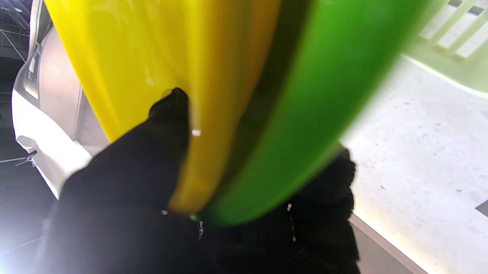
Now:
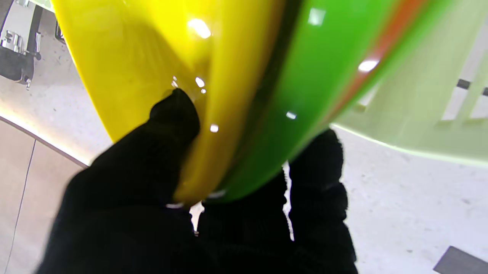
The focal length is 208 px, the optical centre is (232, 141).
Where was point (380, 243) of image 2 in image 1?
[434, 181]
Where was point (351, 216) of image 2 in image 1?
[414, 157]
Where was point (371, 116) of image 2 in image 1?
[467, 67]
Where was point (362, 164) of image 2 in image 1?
[441, 115]
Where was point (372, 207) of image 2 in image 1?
[437, 151]
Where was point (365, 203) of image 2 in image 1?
[431, 147]
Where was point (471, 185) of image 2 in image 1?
out of view
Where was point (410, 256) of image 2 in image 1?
[457, 195]
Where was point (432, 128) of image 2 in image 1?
out of view
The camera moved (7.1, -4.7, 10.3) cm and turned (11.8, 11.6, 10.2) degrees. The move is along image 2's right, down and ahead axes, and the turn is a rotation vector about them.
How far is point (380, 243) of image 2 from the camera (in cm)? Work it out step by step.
Same point in image 1: (434, 181)
Lens distortion: small
With the camera's turn undone = (434, 181) rotated by (-11.8, -11.6, -10.2) degrees = (378, 188)
Disparity in y = 188 - 243 = -55 px
Pixels from centre = 188 - 141 = 47 px
Depth = (focal length · move down - pixels from centre · move ahead) / disparity = (208 · (-4.7) - 47 · 10.3) / (-55) = (-977.6 - 484.1) / (-55) = -1461.7 / (-55) = 26.6 cm
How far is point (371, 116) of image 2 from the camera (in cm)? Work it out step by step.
Same point in image 1: (467, 67)
Lens distortion: too large to triangulate
Depth ≈ 17.4 cm
